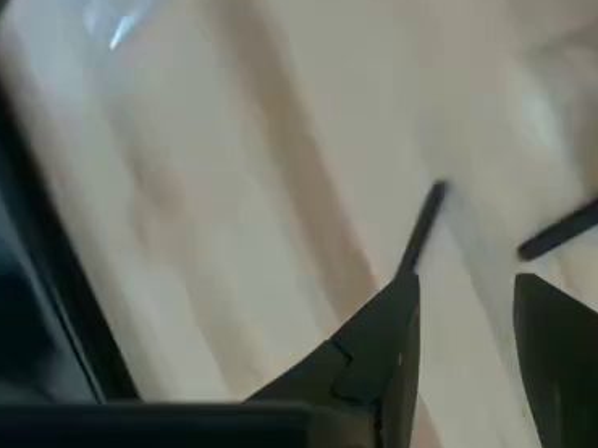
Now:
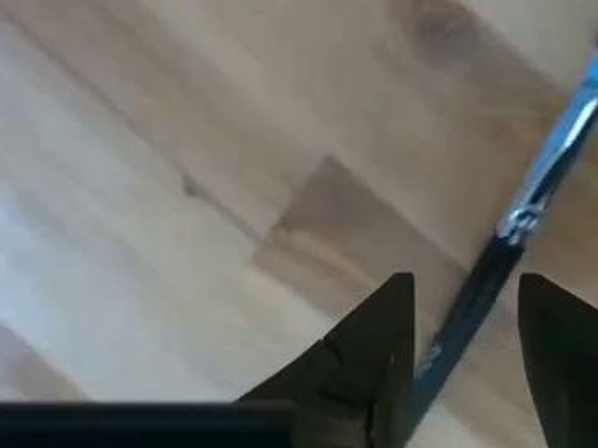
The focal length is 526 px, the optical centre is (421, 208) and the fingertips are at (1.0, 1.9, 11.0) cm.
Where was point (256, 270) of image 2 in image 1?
[519, 60]
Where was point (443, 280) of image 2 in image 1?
out of view
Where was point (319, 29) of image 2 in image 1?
out of view
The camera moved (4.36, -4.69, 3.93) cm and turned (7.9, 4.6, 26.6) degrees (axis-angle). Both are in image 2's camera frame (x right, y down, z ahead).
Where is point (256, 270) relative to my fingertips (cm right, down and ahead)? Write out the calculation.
In image 1: (519, 60)
Lens distortion: small
Corrected for the turn = (519, 60) rotated by (-7.9, -4.6, -26.6) degrees = (418, 117)
Parallax in x = 418 - 256 = 162 px
Pixels from centre = 418 - 421 = -3 px
Depth = (focal length * move right - pixels from centre * move ahead) / parallax = (526 * 4.36 - (-3) * 3.93) / 162 = (2293.36 - (-11.79)) / 162 = 2305.15 / 162 = 14.2 cm
Right of the camera = (x - centre x) * depth / focal length = (256 - 421) * 14.2 / 526 = -4.5 cm
Down from the camera = (y - centre y) * depth / focal length = (270 - 208) * 14.2 / 526 = 1.7 cm
From the fingertips = (right, down, depth) - fingertips = (-4.5, 1.7, 14.2) - (1.0, 1.9, 11.0) = (-5.5, -0.2, 3.2) cm
Would the fingertips close on that exact spot? no
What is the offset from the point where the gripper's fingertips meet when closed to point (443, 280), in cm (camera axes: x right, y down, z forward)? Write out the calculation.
In image 1: out of view, so can't triangulate
Depth ≈ 12.4 cm
Right of the camera = (x - centre x) * depth / focal length = (443 - 421) * 12.4 / 526 = 0.5 cm
Down from the camera = (y - centre y) * depth / focal length = (280 - 208) * 12.4 / 526 = 1.7 cm
From the fingertips = (right, down, depth) - fingertips = (0.5, 1.7, 12.4) - (1.0, 1.9, 11.0) = (-0.5, -0.2, 1.4) cm
Would the fingertips close on that exact spot? maybe
